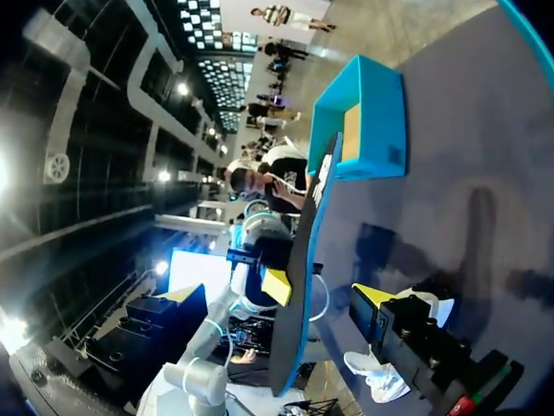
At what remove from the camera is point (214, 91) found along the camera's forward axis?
277.57 inches

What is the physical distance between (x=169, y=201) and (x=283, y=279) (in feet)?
25.71

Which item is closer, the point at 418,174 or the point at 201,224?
the point at 418,174

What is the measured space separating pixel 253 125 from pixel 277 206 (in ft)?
20.75

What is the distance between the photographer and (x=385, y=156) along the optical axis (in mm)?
387

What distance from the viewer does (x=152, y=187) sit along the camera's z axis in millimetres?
5933

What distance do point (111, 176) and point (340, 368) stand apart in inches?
240.93

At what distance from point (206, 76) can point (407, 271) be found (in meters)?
8.79

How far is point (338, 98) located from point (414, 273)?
602 millimetres

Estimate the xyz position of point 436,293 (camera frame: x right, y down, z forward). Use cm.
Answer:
(29.8, 15.6, 26.1)

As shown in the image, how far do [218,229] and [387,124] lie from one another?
635.0 centimetres

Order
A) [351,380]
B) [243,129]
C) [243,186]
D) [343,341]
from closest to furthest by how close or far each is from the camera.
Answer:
[351,380]
[343,341]
[243,186]
[243,129]

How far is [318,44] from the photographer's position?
11.761 ft

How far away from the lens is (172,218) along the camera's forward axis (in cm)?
634.8

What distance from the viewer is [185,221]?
639.5 cm

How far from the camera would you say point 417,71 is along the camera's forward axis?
0.32m

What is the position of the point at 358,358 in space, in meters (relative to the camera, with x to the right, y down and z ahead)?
(0.145, 0.265, 0.262)

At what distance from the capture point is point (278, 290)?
0.18 m

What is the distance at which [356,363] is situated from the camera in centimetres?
24.9

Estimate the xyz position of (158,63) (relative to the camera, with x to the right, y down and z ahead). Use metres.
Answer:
(-3.818, -4.673, 4.359)

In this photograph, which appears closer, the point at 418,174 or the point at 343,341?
the point at 418,174

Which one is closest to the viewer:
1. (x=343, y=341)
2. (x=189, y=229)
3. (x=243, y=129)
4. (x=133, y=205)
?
(x=343, y=341)

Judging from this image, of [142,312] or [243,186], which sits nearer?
[142,312]
